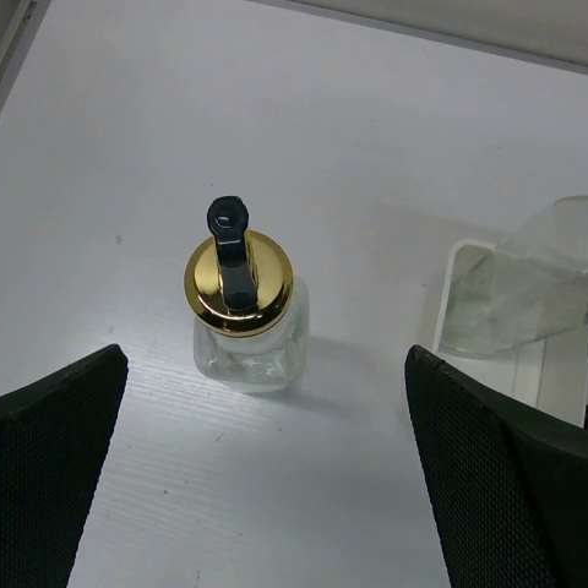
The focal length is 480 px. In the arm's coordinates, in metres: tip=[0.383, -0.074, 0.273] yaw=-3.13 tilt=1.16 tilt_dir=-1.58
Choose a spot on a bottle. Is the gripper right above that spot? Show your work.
Bottle: pixel (582, 263)
Spot straight below the gripper: (261, 377)
Offset right in the image: about 0.146 m
Offset up in the image: about 0.051 m
Image right, in the arm's axes = (cos(yaw), sin(yaw)) = (cos(-3.13), sin(-3.13)) = (-1.000, -0.012)
Image up, in the arm's axes = (-sin(yaw), cos(yaw)) = (0.012, -1.000)
Move = offset right * image right + offset up * image up = 0.146 * (-1.000, -0.012) + 0.051 * (0.012, -1.000) = (-0.145, -0.053) m
Goal = tip + move = (0.383, -0.074) + (-0.145, -0.053) = (0.238, -0.127) m
Distance to move = sqrt((-0.145)^2 + (-0.053)^2) = 0.154 m
Lined up (within 0.02 m)? 0.154 >= 0.02, so no
